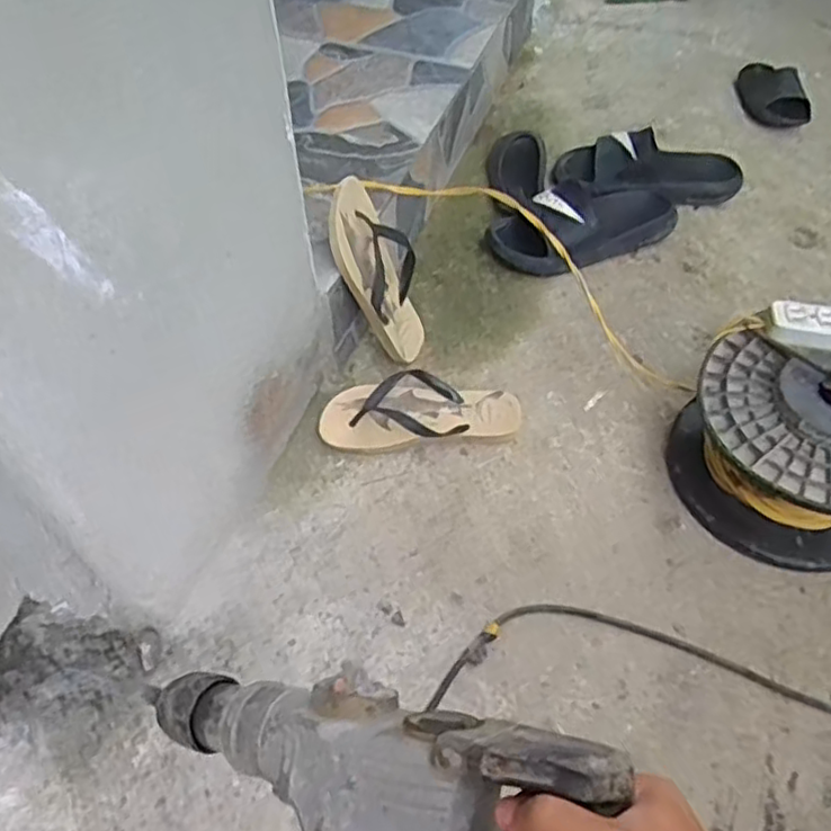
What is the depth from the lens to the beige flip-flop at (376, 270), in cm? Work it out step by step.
Opposite edges: (334, 188), (423, 345)
Real size across the view ≈ 20.8 cm
Size in the image = √((423 − 334)² + (345 − 188)²) = 180 px
Focal length ≈ 730 px
Depth = focal length × real size / size in the image = 730 × 20.8 / 180 = 84.4 cm
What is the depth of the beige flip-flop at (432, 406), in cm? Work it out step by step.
Opposite edges: (317, 426), (520, 403)
Real size across the view ≈ 23.6 cm
Size in the image = √((520 − 317)² + (426 − 403)²) = 204 px
Depth = focal length × real size / size in the image = 730 × 23.6 / 204 = 84.5 cm
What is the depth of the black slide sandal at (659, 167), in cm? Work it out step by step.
Opposite edges: (558, 157), (741, 188)
Real size across the view ≈ 27.7 cm
Size in the image = √((741 − 558)² + (188 − 157)²) = 186 px
Depth = focal length × real size / size in the image = 730 × 27.7 / 186 = 108.7 cm
